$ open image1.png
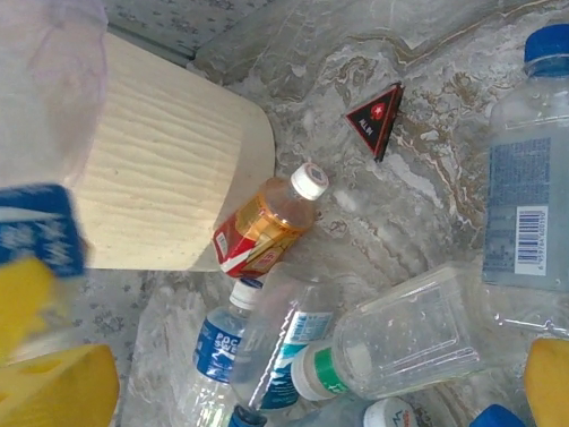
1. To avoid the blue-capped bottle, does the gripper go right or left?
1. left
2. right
1
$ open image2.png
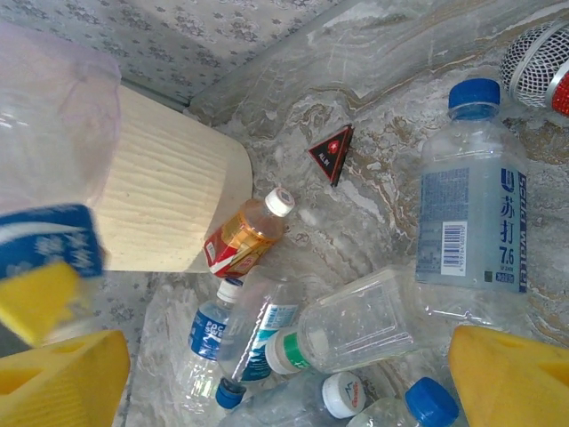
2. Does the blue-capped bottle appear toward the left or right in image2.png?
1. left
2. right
2
